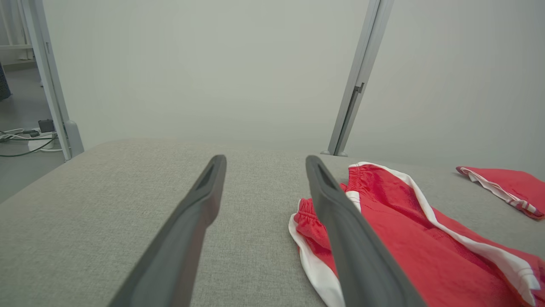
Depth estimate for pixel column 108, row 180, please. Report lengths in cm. Approx. 31.0 cm
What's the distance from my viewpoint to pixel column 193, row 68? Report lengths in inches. Approx. 26.4 in
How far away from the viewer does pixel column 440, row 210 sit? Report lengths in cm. Approx. 32.9 cm
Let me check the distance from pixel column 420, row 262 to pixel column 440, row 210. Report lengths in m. Approx. 0.170 m
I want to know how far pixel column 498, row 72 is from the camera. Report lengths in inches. Approx. 25.8 in
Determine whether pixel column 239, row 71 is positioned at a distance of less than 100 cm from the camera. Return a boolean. True
